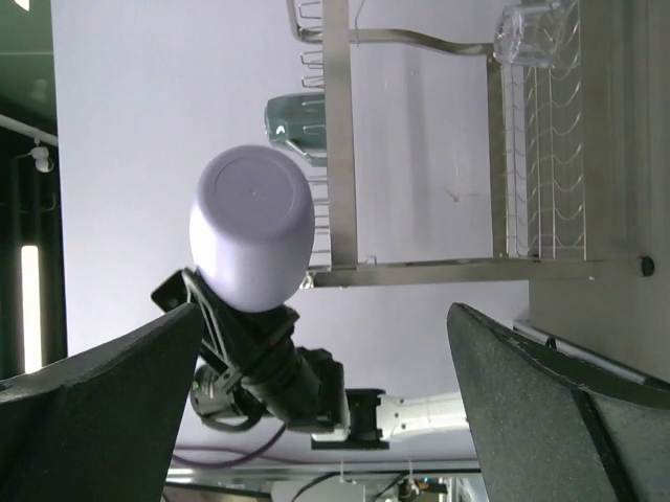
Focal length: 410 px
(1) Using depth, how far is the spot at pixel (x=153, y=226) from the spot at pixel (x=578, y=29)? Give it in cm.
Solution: About 78.5 cm.
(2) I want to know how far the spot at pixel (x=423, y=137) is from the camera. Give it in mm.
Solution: About 837 mm.
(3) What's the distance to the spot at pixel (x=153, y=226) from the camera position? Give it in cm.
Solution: About 84.5 cm.
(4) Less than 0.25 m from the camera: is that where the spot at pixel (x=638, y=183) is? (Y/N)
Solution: N.
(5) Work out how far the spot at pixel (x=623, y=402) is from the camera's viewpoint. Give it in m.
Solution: About 0.064 m.
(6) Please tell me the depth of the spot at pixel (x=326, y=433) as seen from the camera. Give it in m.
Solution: About 0.423 m.
